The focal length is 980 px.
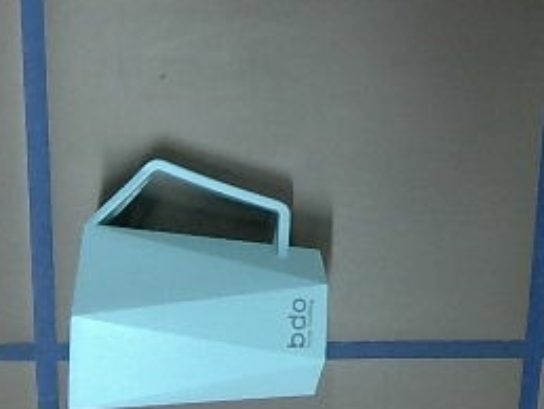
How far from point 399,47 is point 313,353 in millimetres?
145

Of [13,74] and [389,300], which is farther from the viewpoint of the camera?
[389,300]

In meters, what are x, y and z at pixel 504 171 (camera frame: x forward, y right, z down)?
(0.472, 0.114, -0.016)

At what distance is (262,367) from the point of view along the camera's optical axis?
0.429m

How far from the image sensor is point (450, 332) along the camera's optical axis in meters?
0.500

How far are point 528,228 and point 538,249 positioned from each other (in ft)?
0.042

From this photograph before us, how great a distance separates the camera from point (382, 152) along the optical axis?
1.537ft

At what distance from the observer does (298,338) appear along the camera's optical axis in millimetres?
430

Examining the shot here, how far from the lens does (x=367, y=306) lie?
49.5 centimetres

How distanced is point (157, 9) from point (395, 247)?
0.163 m

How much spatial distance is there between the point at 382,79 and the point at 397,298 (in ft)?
0.370

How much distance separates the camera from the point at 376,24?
448mm

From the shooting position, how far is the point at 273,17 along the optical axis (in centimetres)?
44.7

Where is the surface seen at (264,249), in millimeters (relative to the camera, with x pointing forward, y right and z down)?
(453, -3, 20)

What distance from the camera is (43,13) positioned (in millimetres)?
446

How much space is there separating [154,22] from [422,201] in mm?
154

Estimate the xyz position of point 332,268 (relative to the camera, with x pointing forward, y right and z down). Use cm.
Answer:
(48.8, 3.0, 3.2)

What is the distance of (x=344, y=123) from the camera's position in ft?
1.521

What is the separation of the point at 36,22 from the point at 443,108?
191mm
